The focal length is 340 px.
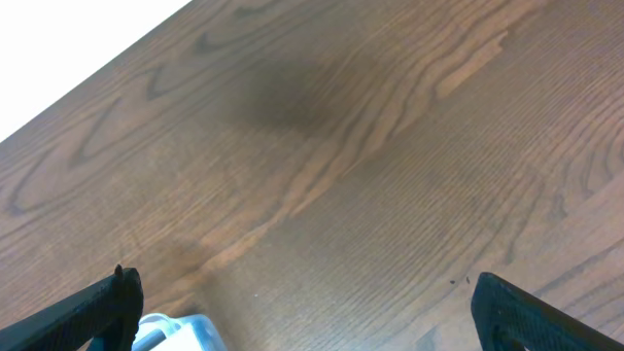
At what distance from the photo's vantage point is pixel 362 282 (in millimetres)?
356

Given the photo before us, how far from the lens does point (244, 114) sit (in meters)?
0.426

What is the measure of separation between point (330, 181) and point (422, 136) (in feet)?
0.390

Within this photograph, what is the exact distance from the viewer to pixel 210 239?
0.391 meters

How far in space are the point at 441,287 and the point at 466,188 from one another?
0.109 m

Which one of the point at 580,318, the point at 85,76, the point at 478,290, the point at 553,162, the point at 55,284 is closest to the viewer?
the point at 478,290

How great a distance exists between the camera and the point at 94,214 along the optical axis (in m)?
0.420

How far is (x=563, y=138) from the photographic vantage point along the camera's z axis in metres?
0.365

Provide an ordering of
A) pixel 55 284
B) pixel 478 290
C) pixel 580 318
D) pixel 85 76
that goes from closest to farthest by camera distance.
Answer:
pixel 478 290 → pixel 580 318 → pixel 55 284 → pixel 85 76

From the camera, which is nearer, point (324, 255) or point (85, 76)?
point (324, 255)

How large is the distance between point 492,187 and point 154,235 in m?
0.392

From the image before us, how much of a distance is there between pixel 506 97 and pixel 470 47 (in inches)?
2.96

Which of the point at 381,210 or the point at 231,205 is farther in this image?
the point at 231,205

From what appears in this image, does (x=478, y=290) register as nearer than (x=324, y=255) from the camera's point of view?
Yes

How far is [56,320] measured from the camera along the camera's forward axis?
2.49 inches

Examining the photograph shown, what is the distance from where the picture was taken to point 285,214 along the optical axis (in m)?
0.386

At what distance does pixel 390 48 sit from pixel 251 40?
0.609 ft

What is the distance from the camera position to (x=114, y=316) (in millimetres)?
81

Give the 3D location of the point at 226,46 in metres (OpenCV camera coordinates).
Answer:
(-0.118, -0.177, 0.456)

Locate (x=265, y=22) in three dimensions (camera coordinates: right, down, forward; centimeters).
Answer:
(-6.5, -21.1, 45.8)

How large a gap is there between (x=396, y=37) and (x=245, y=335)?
0.397m

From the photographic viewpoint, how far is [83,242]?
41.2 cm

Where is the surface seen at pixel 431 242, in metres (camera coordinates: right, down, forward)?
(0.127, 0.071, 0.356)
